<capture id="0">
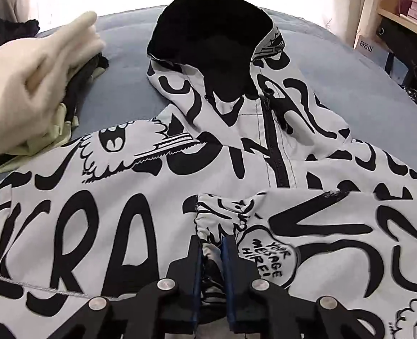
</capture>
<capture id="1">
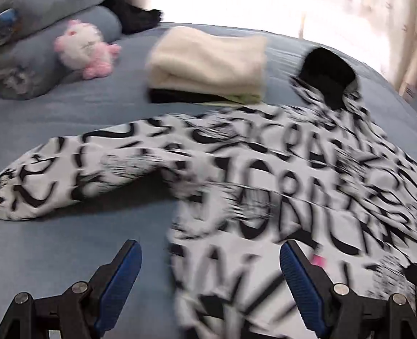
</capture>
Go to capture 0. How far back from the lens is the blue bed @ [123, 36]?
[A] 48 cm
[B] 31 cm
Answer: [A] 48 cm
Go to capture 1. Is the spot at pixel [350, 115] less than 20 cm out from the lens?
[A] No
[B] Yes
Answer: [A] No
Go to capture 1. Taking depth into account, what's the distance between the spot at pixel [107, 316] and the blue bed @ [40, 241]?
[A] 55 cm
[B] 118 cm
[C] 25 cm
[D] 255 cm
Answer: [C] 25 cm
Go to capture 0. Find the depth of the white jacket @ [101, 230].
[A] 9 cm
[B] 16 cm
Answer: [B] 16 cm
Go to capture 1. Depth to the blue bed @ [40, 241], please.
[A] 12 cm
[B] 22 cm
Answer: [B] 22 cm
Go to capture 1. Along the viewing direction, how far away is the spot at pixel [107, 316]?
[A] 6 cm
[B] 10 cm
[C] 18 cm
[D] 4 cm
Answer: [A] 6 cm
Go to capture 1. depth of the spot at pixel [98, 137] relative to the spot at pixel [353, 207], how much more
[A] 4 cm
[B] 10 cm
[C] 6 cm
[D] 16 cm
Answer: [C] 6 cm
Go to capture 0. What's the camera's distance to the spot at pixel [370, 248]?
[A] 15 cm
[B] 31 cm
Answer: [A] 15 cm
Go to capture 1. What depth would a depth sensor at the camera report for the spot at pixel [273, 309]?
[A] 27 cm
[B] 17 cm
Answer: [B] 17 cm
